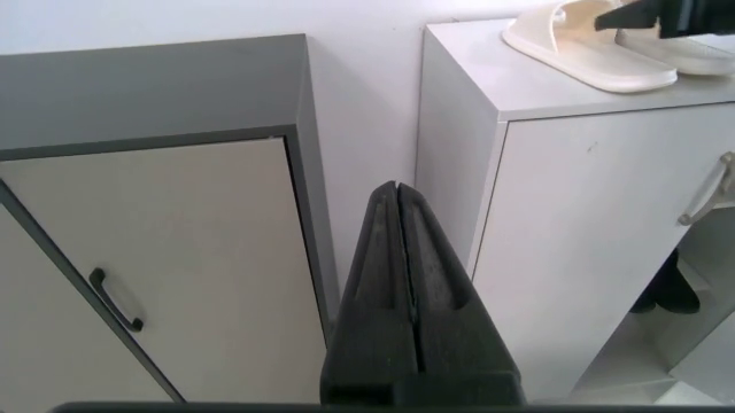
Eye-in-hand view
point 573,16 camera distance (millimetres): 450
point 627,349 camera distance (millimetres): 736
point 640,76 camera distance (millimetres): 352
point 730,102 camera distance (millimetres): 350
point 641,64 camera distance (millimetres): 377
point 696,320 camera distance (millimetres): 633
